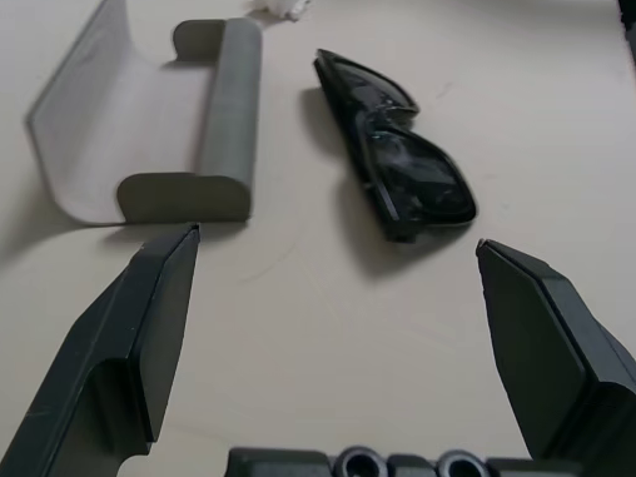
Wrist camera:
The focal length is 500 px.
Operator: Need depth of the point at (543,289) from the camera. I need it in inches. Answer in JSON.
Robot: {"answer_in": 3.9}
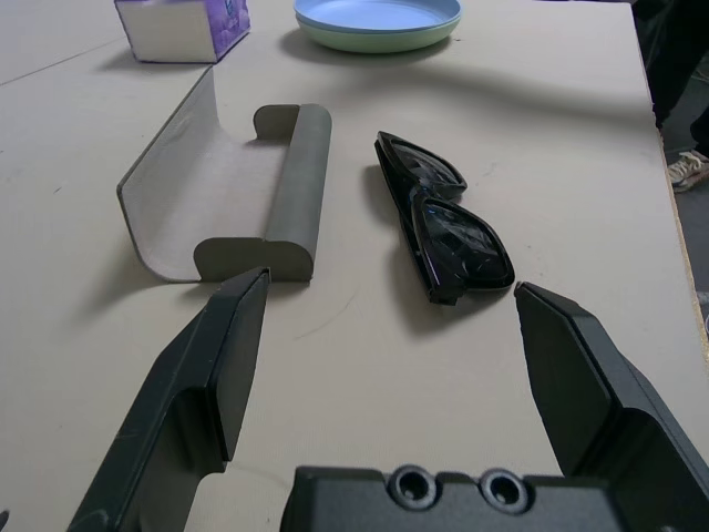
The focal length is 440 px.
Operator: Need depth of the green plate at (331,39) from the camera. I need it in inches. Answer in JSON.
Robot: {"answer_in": 17.9}
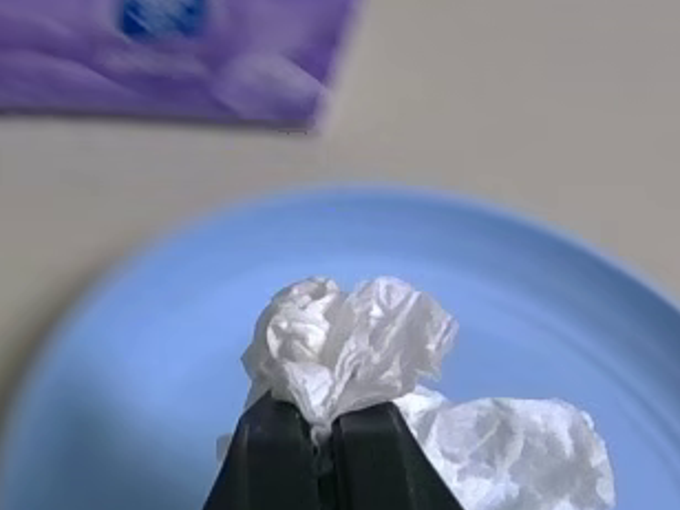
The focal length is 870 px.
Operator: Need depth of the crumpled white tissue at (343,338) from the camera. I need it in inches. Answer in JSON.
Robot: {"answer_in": 5.1}
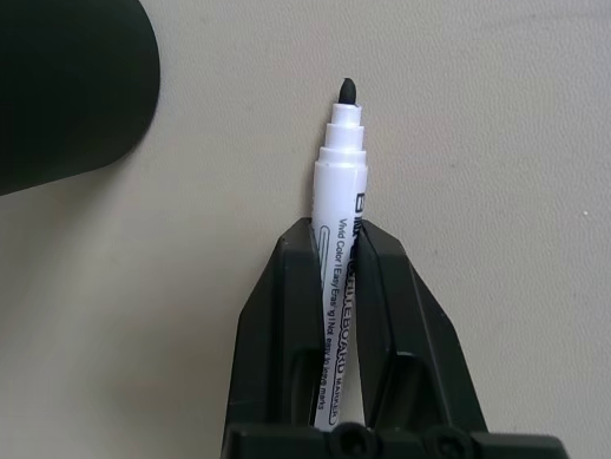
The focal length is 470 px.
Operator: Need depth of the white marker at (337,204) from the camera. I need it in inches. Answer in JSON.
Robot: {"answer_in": 4.4}
